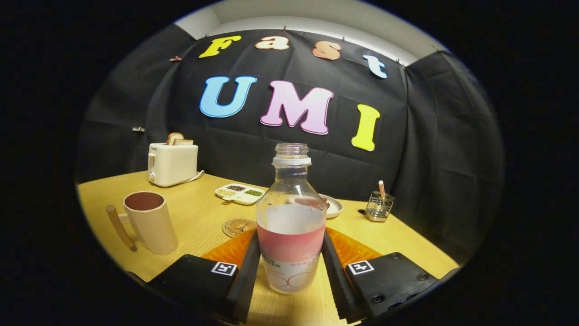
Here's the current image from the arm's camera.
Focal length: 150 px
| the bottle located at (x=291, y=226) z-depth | 9.7 cm |
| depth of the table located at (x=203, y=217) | 26.7 cm |
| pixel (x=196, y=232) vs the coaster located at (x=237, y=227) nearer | Pixel (x=196, y=232) |
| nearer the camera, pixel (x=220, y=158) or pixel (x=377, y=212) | Pixel (x=377, y=212) |
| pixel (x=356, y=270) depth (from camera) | 6.0 cm |
